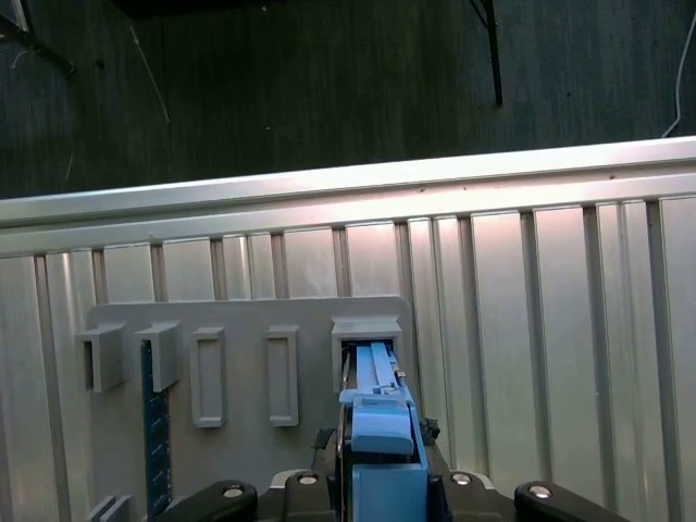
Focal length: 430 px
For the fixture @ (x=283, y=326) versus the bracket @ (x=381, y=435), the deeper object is the fixture.
